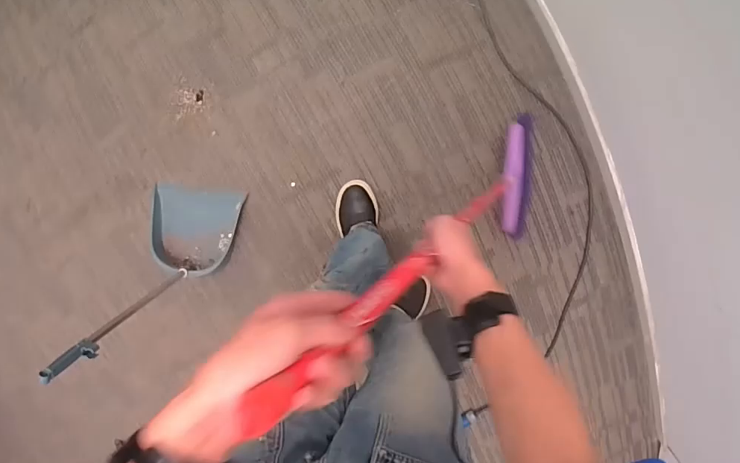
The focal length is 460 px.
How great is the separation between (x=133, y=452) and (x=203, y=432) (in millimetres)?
51

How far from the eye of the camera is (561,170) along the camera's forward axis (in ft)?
3.802

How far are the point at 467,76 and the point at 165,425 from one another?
42.98 inches

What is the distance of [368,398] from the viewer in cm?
60.9

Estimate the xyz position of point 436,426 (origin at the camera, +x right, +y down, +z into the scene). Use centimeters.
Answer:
(8.5, 23.9, 52.9)

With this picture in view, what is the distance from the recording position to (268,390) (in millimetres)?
238

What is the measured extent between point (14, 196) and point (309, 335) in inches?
59.49

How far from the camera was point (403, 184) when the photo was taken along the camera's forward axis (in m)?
1.183

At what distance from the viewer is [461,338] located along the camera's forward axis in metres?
0.437

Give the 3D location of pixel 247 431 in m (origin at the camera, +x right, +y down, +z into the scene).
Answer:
(-0.068, 0.109, 0.230)

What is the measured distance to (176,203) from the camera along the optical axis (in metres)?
1.203

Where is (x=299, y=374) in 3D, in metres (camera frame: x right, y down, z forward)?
(-0.041, 0.082, 0.256)

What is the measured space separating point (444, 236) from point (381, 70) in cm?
76.0

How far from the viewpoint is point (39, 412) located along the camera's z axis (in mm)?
1440

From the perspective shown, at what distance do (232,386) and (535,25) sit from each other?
1.176 m

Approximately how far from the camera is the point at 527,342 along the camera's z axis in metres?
0.381

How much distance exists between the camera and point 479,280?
44.5 cm

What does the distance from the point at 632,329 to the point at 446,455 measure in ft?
3.363
